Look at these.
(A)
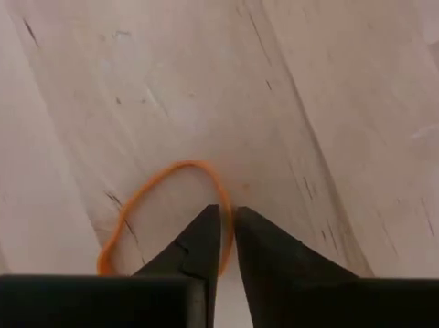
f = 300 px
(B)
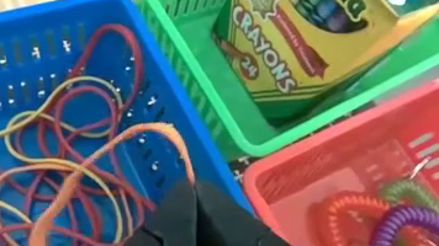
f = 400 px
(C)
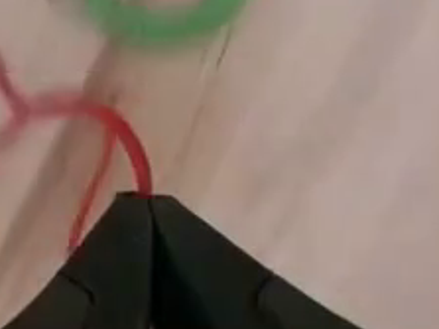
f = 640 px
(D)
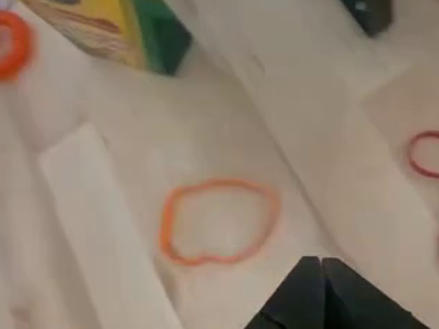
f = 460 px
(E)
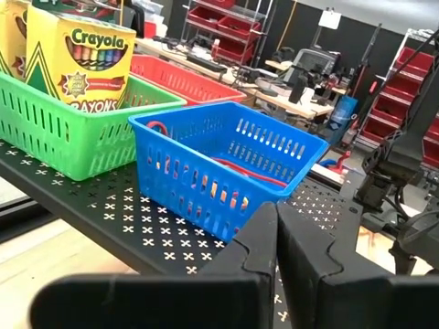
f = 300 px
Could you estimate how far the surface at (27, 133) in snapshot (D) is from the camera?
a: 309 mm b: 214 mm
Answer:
a
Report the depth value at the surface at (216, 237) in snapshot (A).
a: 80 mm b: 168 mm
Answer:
a
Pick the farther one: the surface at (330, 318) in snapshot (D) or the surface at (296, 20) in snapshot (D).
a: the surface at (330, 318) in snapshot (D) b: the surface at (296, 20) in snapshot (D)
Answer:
b
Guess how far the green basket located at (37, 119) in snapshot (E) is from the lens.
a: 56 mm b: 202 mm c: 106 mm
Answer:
b
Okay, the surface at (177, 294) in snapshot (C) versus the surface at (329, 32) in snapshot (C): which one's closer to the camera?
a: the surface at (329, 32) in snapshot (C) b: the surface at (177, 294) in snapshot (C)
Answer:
b
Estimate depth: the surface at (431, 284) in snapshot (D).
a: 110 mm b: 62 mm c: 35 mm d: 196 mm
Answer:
d
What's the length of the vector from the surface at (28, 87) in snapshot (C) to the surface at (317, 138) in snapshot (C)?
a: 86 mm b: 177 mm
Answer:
a
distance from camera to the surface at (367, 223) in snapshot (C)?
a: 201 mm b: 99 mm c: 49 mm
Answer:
a
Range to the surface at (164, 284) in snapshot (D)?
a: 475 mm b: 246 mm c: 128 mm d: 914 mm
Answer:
b
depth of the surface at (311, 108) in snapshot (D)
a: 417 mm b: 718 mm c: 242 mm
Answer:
c
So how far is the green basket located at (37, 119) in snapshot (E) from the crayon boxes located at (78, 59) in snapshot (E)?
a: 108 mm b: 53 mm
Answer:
b
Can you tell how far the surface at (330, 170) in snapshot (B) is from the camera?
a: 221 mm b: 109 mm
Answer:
a
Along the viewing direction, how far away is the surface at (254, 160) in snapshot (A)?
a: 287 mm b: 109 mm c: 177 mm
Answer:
b
